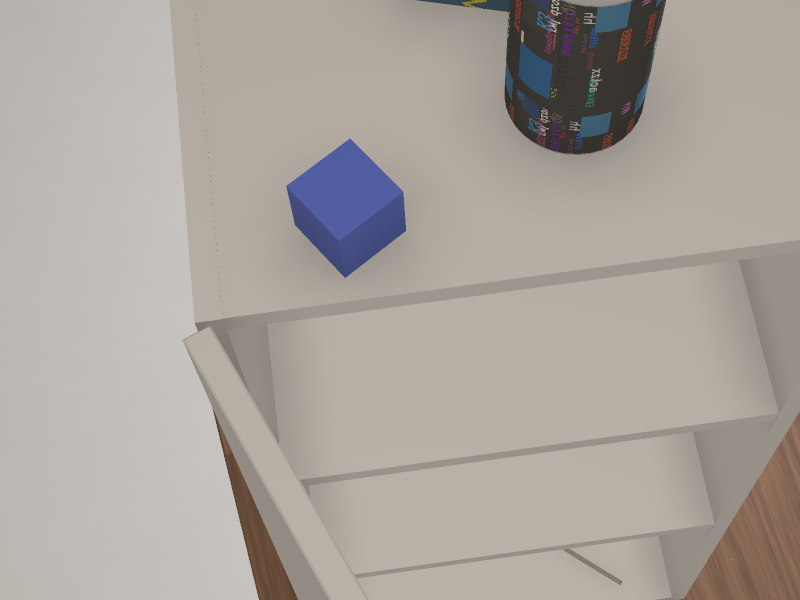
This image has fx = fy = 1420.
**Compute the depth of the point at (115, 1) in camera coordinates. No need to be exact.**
About 237 centimetres.

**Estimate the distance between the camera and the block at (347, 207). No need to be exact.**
I'd estimate 62 centimetres.

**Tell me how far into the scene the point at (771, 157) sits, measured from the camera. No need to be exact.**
The point at (771, 157) sits about 66 centimetres away.

